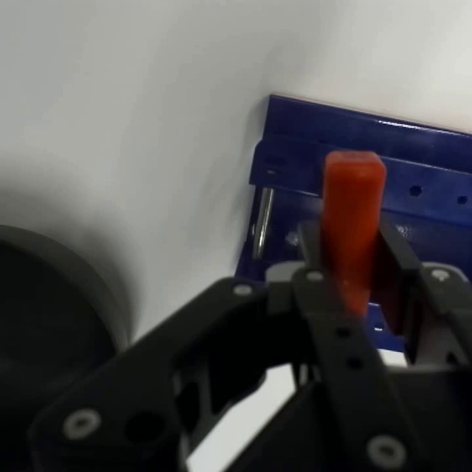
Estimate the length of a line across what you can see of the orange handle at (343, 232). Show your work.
True size: about 1.7 cm
Edge pixels: (321, 230), (377, 235)
Size in pixels = sqrt((377 - 321)^2 + (235 - 230)^2) = 56 px
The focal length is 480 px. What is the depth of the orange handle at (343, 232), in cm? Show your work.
Depth = focal length * true size / size in pixels = 480 * 1.7 / 56 = 14.6 cm
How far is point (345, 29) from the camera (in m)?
0.313
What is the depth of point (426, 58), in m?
0.314
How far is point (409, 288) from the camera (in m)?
0.132
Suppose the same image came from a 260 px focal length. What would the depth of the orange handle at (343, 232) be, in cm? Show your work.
Depth = focal length * true size / size in pixels = 260 * 1.7 / 56 = 7.9 cm
